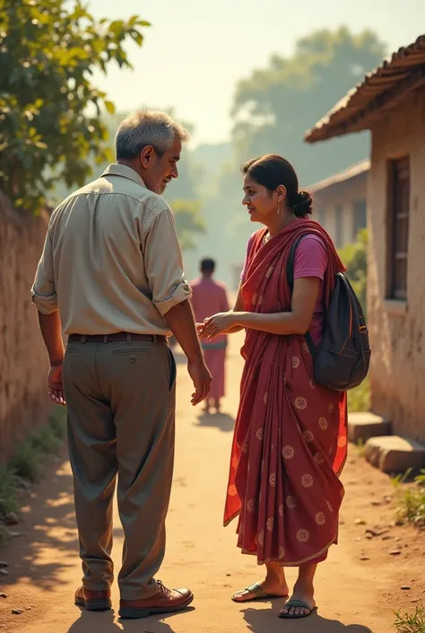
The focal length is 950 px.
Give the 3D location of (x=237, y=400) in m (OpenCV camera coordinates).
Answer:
(0.34, 1.15, 12.92)

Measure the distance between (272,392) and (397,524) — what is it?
90.7 inches

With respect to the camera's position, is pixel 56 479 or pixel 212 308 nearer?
pixel 56 479

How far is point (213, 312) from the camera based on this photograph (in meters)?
11.6

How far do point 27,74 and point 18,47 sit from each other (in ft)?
1.00

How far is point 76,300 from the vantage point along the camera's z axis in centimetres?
399

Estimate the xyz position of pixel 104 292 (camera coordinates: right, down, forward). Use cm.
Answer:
(-45, -10, 395)

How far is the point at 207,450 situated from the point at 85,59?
375 cm

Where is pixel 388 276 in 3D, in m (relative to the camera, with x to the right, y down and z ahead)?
(1.68, -0.38, 9.09)

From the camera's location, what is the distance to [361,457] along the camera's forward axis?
26.7 feet

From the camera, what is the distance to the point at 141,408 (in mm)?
3988

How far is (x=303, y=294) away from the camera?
4062 millimetres

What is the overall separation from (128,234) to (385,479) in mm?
4109

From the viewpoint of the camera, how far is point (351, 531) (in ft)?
20.0

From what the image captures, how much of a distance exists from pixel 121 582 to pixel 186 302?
4.07ft

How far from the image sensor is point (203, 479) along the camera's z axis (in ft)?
25.3

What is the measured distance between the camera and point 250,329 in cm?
436

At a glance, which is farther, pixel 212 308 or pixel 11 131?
pixel 212 308

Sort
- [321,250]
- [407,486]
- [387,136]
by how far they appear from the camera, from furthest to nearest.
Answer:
[387,136] > [407,486] > [321,250]

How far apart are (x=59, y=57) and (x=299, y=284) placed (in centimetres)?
485

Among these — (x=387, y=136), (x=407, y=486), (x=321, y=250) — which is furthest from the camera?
(x=387, y=136)

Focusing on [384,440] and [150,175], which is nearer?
[150,175]

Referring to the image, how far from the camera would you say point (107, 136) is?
30.3ft
